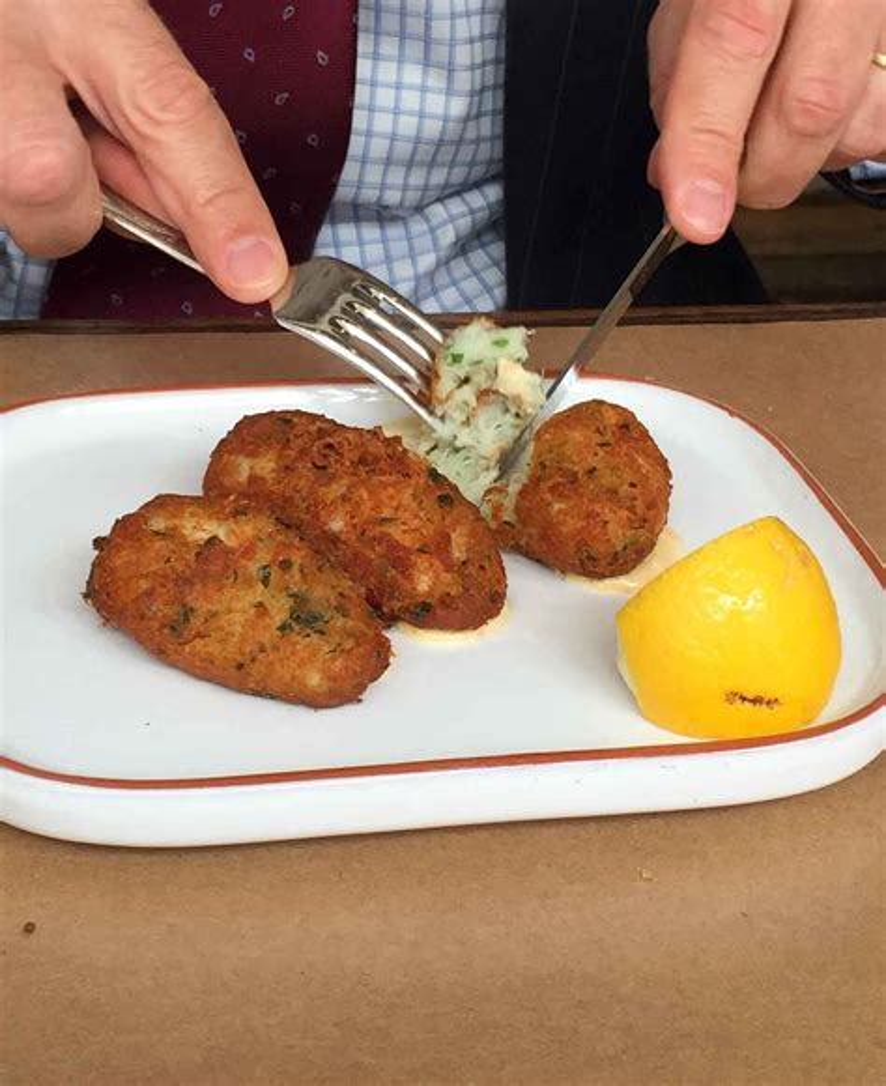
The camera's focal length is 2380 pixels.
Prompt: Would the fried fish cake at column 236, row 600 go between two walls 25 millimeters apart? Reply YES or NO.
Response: NO

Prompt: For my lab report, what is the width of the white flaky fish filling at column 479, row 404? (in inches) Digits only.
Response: 1.2

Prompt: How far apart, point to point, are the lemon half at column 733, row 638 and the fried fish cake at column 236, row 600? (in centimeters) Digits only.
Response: 13.1

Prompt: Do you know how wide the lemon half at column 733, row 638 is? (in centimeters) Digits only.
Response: 5.8

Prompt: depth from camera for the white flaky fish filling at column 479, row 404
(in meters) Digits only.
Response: 0.709

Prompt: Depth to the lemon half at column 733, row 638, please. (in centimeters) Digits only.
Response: 60.9

